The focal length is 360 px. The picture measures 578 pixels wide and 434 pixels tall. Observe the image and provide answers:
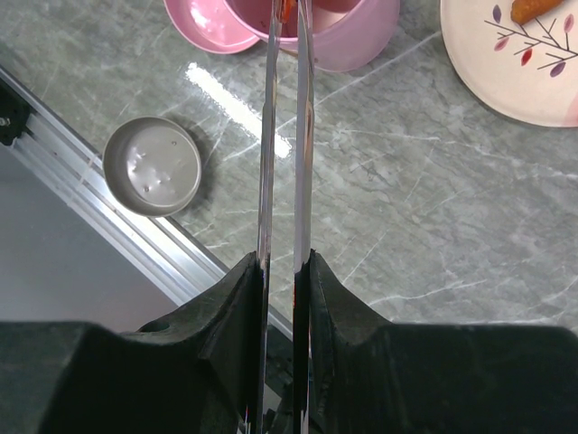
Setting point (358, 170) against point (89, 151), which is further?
point (89, 151)

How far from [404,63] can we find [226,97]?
0.602 feet

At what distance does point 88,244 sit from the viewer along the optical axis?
487 millimetres

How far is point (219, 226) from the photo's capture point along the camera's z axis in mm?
425

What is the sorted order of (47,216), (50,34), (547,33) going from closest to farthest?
(547,33) < (50,34) < (47,216)

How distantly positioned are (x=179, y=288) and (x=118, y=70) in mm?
274

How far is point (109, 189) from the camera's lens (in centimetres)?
39.7

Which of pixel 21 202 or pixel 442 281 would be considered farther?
pixel 21 202

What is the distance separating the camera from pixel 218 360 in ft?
0.24

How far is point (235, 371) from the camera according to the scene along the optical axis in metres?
0.09

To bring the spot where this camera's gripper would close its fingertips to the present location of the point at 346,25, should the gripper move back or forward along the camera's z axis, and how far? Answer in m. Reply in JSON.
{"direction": "forward", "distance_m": 0.049}

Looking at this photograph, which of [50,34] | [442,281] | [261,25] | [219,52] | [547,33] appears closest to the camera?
[261,25]

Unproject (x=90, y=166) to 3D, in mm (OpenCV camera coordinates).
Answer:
(-263, -62, 453)

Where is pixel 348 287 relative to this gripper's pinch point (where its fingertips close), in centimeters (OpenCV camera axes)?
(6.4, 6.3, 25.1)

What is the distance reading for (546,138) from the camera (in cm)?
31.0

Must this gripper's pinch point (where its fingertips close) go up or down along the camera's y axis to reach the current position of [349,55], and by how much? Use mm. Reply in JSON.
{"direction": "up", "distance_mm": 142}

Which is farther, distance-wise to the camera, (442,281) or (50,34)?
(50,34)

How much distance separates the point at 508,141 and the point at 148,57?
1.249 feet

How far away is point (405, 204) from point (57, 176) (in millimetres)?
445

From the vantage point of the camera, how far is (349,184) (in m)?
0.37

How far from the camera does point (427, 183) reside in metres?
0.35

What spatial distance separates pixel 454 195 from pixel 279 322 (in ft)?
0.82

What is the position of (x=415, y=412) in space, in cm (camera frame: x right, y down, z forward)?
(1.0, 1.6, 2.9)

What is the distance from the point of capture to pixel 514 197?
12.99 inches

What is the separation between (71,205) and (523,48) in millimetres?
541

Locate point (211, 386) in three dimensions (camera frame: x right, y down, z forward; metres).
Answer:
(-0.016, 0.033, 0.069)

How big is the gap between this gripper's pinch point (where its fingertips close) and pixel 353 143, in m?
0.23
